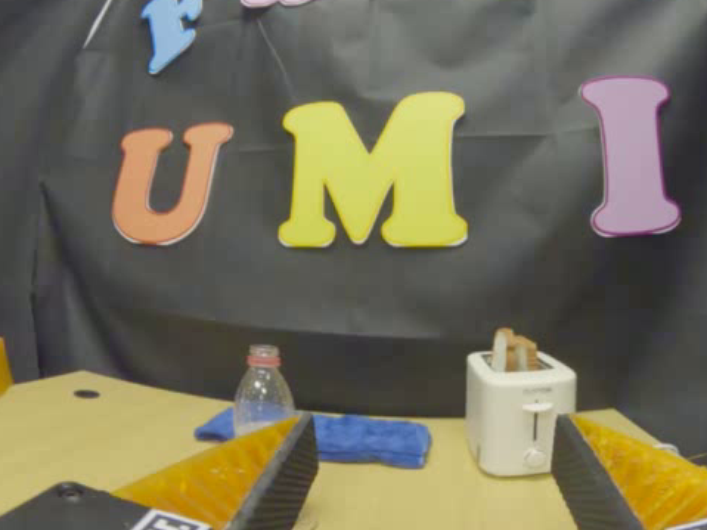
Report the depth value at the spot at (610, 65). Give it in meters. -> 0.680 m
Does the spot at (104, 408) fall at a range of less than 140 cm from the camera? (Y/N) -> Y
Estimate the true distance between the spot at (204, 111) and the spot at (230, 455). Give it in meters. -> 1.024 m
